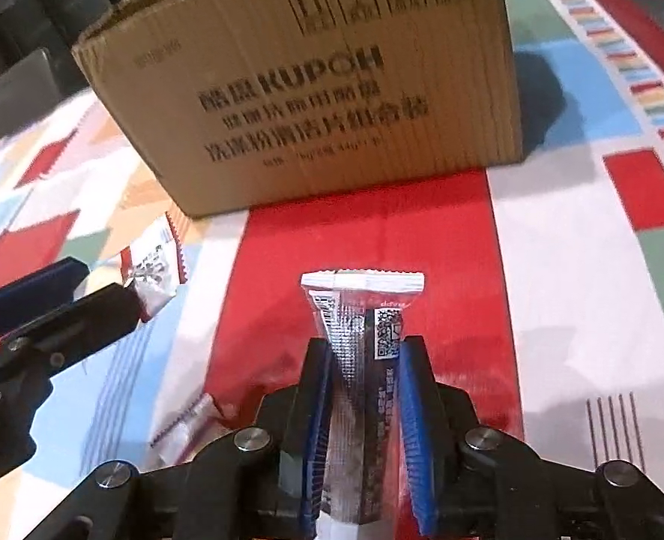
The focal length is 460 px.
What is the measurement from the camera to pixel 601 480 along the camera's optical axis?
6.3 cm

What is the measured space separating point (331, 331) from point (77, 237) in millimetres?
360

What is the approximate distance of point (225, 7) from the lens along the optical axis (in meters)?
0.188

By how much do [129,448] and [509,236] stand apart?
0.236 m

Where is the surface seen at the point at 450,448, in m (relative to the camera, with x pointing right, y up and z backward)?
(0.020, -0.032, -0.075)

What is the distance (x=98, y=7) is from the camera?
4.579 feet

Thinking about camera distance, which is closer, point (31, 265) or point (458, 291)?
point (458, 291)

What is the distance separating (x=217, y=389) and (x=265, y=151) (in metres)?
0.137

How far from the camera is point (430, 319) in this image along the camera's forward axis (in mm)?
215

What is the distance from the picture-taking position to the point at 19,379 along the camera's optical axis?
0.106 m

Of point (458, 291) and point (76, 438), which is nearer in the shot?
point (458, 291)

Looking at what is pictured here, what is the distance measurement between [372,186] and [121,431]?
0.698 ft

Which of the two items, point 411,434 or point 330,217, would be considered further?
point 330,217

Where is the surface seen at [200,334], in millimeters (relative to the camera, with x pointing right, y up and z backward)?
(-76, -38, -260)

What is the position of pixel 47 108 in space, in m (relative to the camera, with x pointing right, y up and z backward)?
(-0.599, 0.316, -0.786)

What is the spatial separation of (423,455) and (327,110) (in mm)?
198

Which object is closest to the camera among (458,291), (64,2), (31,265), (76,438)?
(458,291)

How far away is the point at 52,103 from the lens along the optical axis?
77.8 cm

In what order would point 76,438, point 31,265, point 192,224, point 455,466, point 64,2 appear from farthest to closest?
point 64,2 > point 31,265 > point 192,224 > point 76,438 > point 455,466

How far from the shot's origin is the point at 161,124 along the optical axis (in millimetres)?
252

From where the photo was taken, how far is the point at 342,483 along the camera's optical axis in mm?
108

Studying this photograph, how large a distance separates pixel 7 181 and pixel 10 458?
698mm

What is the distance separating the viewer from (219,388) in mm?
234
